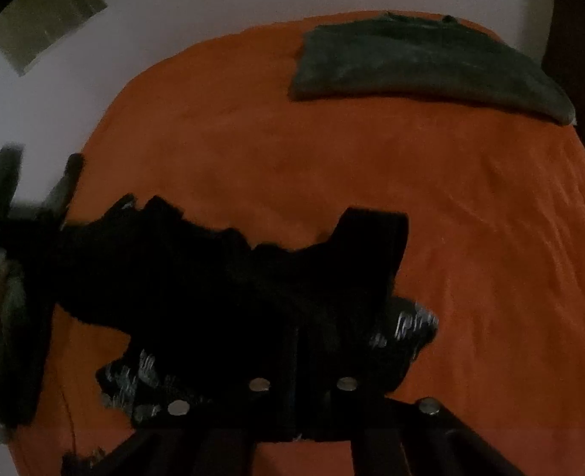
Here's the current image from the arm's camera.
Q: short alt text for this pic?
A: Dark crumpled clothing on an orange bed
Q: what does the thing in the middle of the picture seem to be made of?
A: Soft fabric
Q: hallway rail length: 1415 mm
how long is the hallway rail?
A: 1415 mm
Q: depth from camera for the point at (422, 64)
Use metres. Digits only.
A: 0.331
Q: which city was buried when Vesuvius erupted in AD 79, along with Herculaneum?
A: Pompeii was buried in that eruption.
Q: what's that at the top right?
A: It looks like a dark grey-green pillow.
